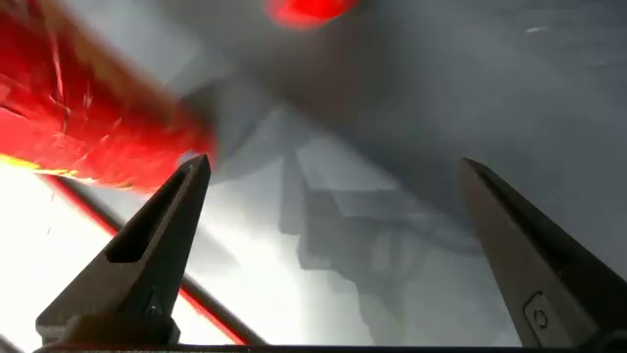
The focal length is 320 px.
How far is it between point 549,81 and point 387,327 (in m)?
0.206

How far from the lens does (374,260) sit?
182 mm

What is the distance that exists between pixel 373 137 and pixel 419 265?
0.259 ft

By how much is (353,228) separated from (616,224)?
155 mm

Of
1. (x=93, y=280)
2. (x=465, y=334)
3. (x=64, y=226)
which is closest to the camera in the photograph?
(x=93, y=280)

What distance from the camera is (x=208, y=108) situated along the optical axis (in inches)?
8.30

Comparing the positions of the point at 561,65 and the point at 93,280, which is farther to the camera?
the point at 561,65

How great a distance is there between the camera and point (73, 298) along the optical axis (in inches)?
2.61

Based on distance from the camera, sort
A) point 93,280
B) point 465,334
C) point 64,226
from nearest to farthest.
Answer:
point 93,280 → point 465,334 → point 64,226

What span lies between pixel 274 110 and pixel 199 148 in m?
0.052

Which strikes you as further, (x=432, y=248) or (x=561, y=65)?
(x=561, y=65)

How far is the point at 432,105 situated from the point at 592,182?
111 mm

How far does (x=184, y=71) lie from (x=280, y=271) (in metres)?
0.148

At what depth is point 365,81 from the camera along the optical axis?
0.677 feet

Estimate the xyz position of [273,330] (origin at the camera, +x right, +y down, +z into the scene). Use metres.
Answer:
(-0.022, 0.090, 0.184)

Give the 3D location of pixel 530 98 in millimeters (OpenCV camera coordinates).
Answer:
(155, -55, 225)

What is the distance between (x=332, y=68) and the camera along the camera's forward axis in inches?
8.17

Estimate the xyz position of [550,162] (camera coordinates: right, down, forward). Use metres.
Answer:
(0.157, -0.009, 0.209)

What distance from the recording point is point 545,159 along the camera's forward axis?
0.210m

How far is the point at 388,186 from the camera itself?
0.625 ft

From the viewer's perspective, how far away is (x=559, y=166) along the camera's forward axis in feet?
0.682

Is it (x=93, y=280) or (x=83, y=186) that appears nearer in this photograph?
(x=93, y=280)

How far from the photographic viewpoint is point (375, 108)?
200 mm
